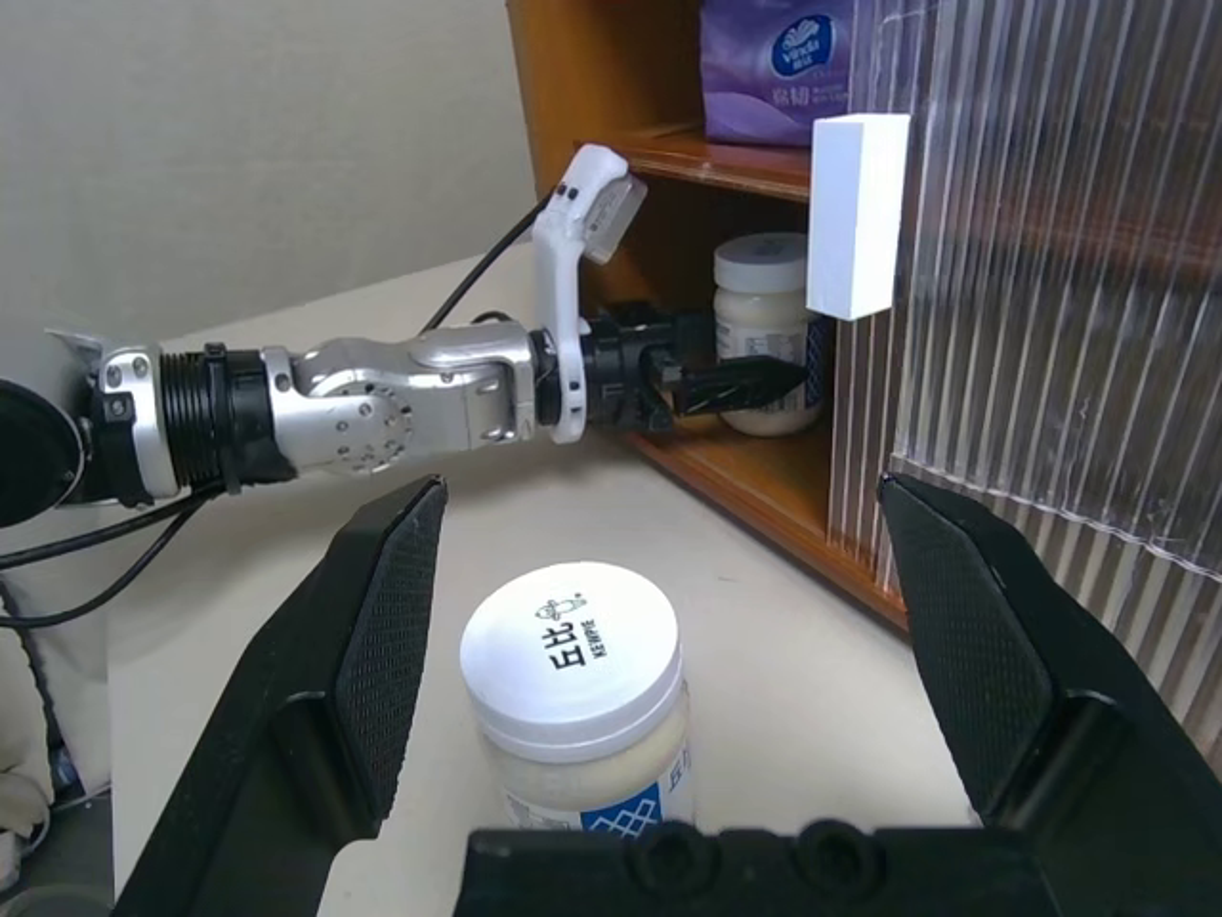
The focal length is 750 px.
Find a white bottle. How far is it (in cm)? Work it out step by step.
Location: (569, 654)
Edges: (476, 717), (684, 687)
Apparent size = sqrt((684 - 476)^2 + (717 - 687)^2) = 210 px
Physical size: about 4.8 cm
Depth = focal length * physical size / apparent size = 750 * 4.8 / 210 = 17.1 cm
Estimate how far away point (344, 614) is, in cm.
7.5
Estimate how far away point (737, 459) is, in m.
0.360
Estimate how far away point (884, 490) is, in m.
0.110
